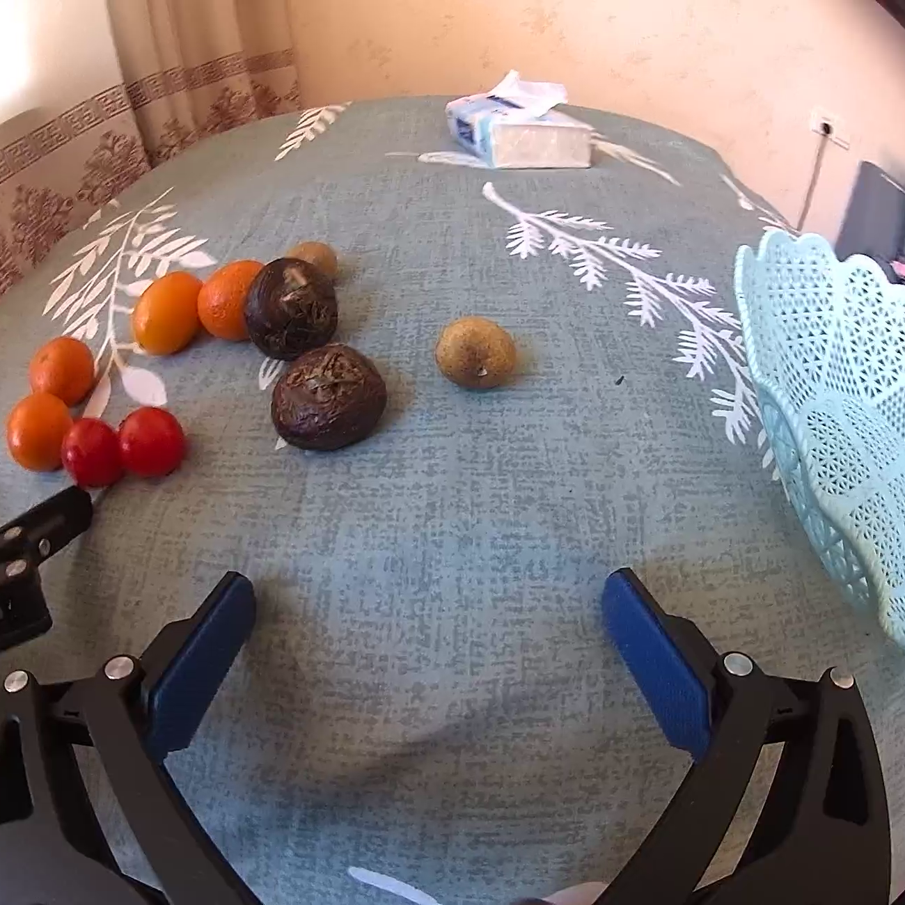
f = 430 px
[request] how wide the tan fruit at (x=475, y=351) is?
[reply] I'd estimate 3 cm.
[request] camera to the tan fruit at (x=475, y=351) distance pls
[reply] Looks like 14 cm.
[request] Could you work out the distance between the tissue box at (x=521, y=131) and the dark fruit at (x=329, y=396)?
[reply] It's about 29 cm.
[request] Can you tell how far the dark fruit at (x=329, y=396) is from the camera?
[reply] That's 13 cm.
